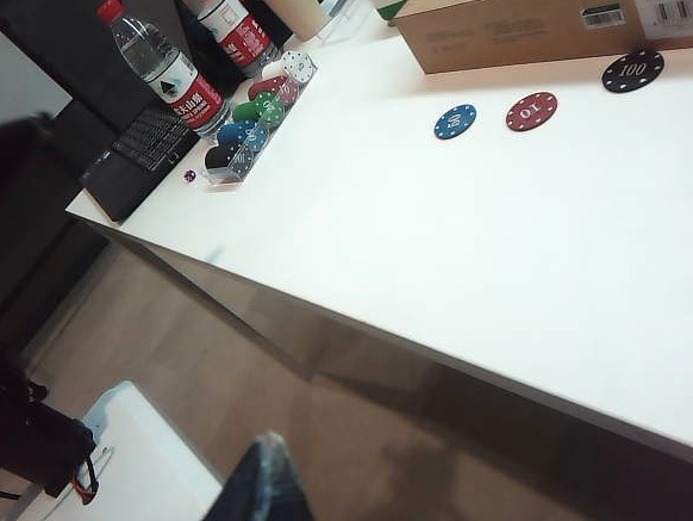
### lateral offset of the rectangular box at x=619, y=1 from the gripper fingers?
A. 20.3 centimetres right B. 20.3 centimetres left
A

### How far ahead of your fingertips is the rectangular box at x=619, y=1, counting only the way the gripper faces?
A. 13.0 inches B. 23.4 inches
A

